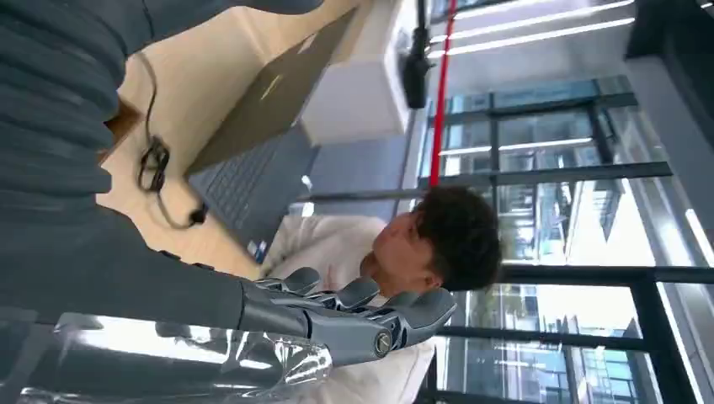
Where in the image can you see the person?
[446,240]

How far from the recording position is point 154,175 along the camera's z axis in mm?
499

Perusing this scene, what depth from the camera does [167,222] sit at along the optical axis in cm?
52.4

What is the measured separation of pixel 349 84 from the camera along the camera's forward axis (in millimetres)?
856

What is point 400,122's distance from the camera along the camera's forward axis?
2.988 ft

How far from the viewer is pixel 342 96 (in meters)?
0.879

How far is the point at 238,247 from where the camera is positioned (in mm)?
684
